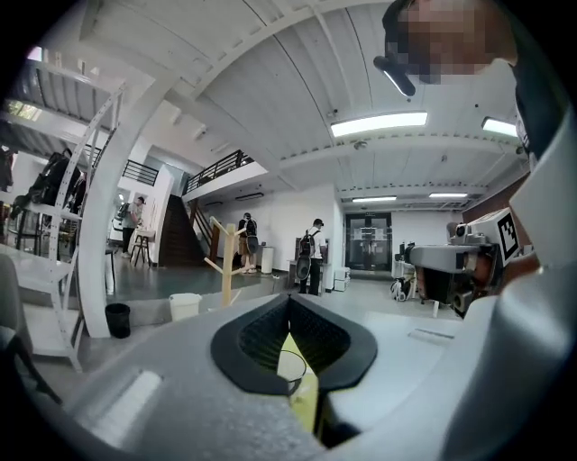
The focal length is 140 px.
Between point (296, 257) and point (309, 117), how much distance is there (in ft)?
10.119

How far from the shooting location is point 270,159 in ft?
8.906

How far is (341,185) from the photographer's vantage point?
3.776 metres

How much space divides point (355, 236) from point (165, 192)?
21.144ft

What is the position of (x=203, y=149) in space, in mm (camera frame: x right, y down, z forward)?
(-4287, -4073, 5613)

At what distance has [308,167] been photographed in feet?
10.220

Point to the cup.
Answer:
(291, 367)

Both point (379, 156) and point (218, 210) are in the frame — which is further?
point (218, 210)

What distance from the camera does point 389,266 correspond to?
4605 millimetres

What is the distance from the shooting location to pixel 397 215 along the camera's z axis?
466.3cm

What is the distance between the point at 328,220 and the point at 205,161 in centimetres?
683.4

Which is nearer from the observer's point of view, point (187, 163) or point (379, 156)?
point (379, 156)

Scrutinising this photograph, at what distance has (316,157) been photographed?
2446mm

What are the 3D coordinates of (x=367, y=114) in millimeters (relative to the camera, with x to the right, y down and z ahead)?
(1156, -1689, 1474)

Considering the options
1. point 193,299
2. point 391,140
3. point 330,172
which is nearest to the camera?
point 193,299

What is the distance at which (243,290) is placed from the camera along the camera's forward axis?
2.183 meters

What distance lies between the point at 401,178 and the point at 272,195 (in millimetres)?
3859

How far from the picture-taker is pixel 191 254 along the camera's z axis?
3.360 meters
